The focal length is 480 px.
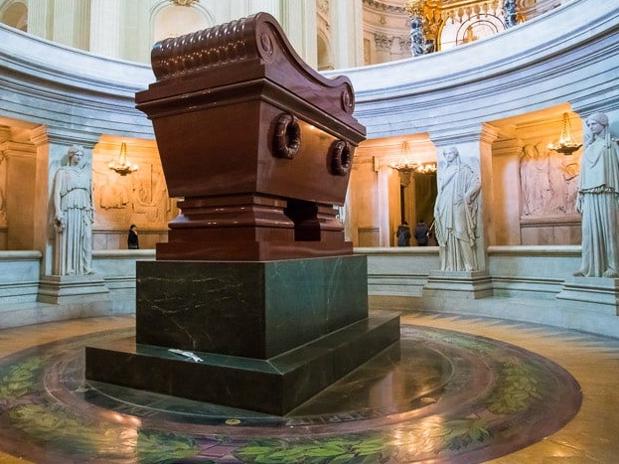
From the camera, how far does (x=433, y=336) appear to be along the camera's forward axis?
16.0 feet

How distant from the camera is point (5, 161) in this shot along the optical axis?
27.7 feet

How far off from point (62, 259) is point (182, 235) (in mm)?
4939

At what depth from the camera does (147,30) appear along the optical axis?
1264cm

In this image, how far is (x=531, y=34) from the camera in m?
7.40

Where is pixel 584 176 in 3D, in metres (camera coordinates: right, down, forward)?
(3.36, -0.69, 6.12)

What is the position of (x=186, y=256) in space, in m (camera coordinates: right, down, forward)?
(-0.78, 0.15, 3.00)

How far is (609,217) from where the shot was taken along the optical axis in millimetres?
5915

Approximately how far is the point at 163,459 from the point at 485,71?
7.30 metres

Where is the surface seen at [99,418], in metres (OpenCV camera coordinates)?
(-1.08, 0.95, 2.43)

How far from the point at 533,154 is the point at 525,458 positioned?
7.95 metres

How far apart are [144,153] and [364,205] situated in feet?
15.6

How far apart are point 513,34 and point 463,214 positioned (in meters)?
2.90

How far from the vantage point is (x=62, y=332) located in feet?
17.6

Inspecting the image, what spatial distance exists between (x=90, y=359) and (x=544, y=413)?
2716mm

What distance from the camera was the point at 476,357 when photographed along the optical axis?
398 cm

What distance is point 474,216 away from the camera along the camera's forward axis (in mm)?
7710

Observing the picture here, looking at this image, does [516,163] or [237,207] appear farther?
[516,163]

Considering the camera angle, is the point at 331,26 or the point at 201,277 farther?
the point at 331,26

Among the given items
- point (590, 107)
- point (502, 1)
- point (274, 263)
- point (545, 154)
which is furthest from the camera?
point (502, 1)

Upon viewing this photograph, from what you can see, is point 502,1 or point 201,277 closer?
point 201,277

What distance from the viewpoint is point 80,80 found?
748cm

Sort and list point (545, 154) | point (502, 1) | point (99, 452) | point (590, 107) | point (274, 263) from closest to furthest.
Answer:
1. point (99, 452)
2. point (274, 263)
3. point (590, 107)
4. point (545, 154)
5. point (502, 1)
